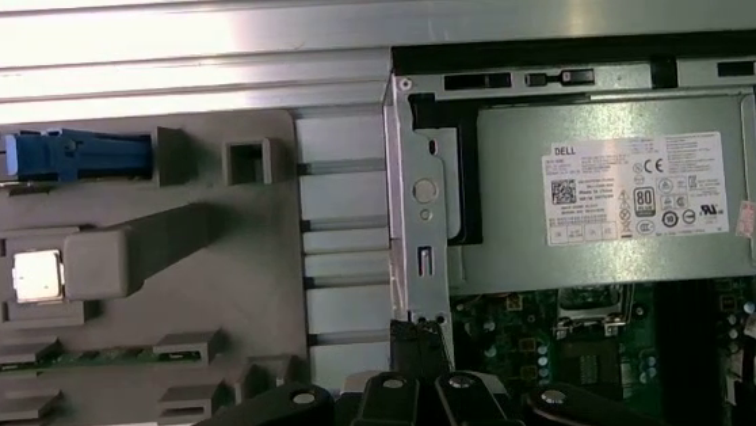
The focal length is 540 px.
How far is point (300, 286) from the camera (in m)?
0.37
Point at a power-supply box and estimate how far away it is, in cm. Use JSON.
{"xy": [603, 196], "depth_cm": 22.2}
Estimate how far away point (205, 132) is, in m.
0.37
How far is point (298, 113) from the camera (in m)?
0.38
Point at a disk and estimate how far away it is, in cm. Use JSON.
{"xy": [80, 156], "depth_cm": 25.7}
